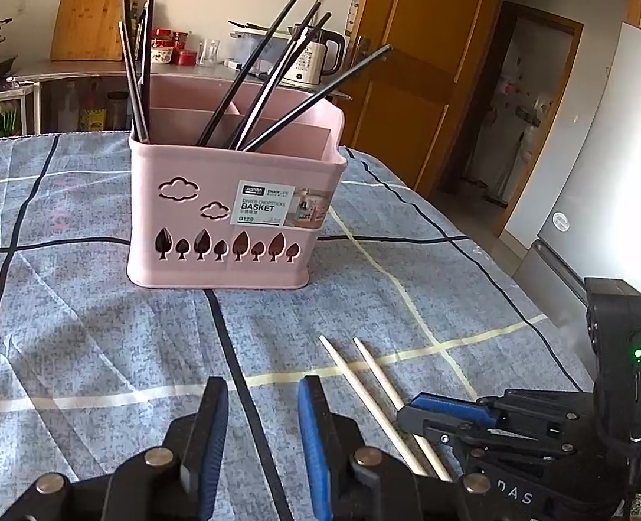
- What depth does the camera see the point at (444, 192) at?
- Approx. 3256 millimetres
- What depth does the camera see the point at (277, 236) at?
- Approx. 266 millimetres
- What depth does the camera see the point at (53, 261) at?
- Approx. 227 millimetres
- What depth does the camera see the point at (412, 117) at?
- Approx. 1658 millimetres
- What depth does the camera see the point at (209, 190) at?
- Approx. 224 millimetres
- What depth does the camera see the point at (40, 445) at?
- Approx. 124 millimetres
